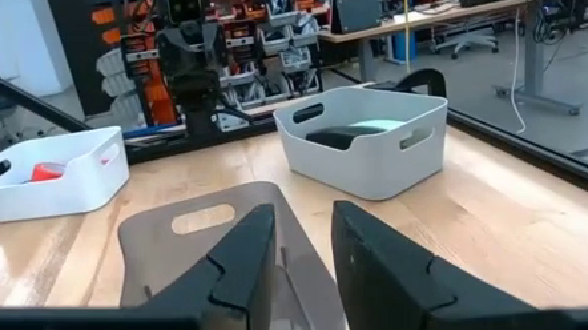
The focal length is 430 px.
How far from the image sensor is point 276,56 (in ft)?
8.106

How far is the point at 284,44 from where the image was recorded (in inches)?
94.39

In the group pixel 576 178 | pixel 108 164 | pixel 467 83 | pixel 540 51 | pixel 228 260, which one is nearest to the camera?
pixel 228 260

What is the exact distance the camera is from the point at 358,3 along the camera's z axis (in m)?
2.367

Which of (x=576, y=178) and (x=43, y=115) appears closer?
(x=576, y=178)

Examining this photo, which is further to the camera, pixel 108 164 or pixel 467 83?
pixel 467 83

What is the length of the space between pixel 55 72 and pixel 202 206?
467.7 centimetres

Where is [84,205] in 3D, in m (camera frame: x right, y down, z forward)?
(-0.286, 0.055, 0.565)

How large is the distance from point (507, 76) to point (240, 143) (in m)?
3.830

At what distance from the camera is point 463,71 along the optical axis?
4.358 meters

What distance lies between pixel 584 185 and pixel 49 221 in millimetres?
637

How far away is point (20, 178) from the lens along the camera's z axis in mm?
628

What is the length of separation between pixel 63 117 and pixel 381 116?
19.99 inches

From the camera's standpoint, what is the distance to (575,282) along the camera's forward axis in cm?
33.4

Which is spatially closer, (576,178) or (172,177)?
(576,178)

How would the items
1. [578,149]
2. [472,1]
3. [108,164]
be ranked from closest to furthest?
[108,164], [578,149], [472,1]

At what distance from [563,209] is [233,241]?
1.404 ft

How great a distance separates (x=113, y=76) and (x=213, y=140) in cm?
248.6

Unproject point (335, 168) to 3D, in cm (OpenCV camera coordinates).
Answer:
(4.8, 0.3, 51.0)

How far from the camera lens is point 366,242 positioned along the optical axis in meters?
0.082

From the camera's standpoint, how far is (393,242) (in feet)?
0.268

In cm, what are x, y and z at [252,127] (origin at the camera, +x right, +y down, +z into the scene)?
(-7.7, -6.8, 76.5)

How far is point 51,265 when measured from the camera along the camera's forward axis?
46.5 cm
